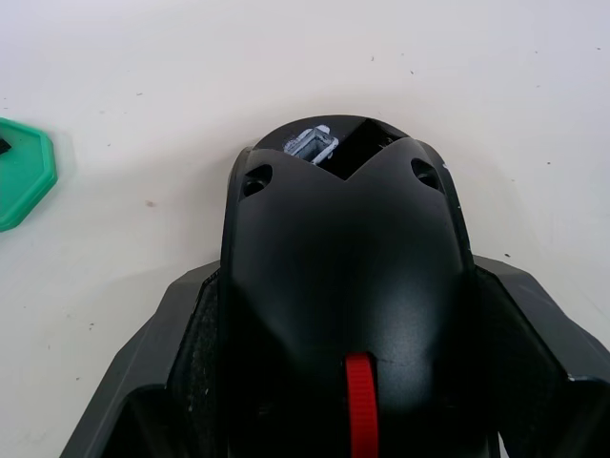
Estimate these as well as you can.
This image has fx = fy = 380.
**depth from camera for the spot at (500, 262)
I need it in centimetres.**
8.6 centimetres

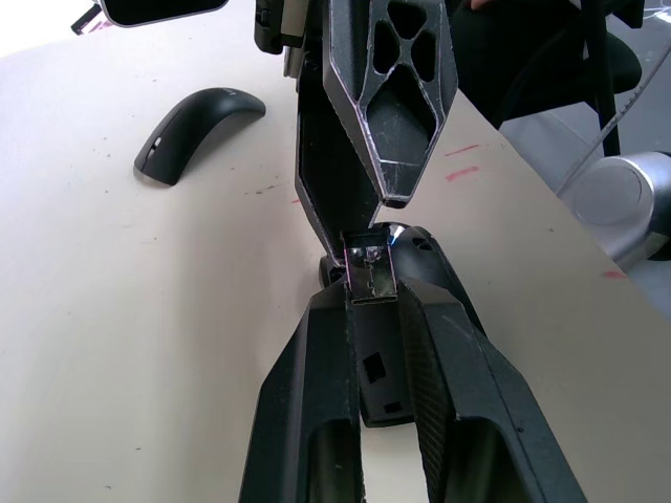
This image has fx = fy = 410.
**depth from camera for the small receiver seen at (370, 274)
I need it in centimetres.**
10.4 centimetres

